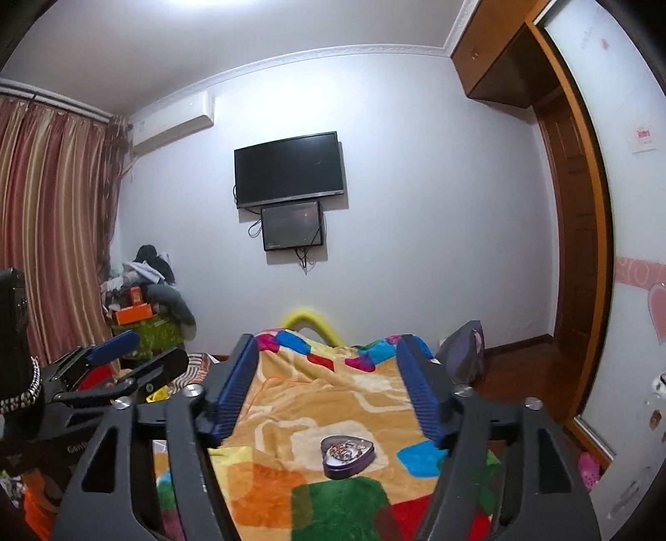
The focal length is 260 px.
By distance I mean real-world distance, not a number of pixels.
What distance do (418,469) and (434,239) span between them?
4.972 ft

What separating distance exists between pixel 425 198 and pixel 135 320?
213.0cm

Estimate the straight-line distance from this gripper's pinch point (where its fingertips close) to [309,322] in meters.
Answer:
1.63

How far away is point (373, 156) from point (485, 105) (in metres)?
1.12

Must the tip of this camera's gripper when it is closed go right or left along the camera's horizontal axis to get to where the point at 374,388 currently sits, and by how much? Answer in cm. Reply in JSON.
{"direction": "right", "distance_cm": 16.0}

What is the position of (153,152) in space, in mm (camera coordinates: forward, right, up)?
(1736, -1541, 1109)

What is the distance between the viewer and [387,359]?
92.1cm

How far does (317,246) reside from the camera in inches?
66.82

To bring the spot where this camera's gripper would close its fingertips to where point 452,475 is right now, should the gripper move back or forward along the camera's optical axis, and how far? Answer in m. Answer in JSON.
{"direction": "back", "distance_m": 0.080}

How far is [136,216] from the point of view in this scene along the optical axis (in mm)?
1822

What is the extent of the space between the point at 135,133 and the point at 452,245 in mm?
2829

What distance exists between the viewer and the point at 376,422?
19.38 inches

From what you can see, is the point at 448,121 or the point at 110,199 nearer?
the point at 448,121

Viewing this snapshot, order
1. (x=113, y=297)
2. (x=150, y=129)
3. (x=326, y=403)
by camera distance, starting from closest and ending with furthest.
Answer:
(x=326, y=403)
(x=113, y=297)
(x=150, y=129)

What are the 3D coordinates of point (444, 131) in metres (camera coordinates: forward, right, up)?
(1.491, 0.857, 1.034)

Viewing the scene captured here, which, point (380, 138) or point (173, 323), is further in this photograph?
point (173, 323)

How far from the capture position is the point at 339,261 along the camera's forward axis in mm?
1694

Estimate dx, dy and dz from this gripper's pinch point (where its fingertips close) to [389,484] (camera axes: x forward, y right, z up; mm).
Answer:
(170, 102, -295)

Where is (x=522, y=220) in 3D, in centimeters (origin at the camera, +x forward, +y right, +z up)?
(150.3, 150.3, 42.3)

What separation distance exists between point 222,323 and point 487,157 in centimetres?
237.0

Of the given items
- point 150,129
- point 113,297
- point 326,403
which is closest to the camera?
point 326,403

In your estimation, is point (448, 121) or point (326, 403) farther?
point (448, 121)

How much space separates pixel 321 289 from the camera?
5.677 feet

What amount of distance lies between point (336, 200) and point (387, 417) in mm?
1404

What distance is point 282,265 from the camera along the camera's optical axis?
173.9 cm

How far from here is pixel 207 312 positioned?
6.056 ft

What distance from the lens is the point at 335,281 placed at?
5.624 ft
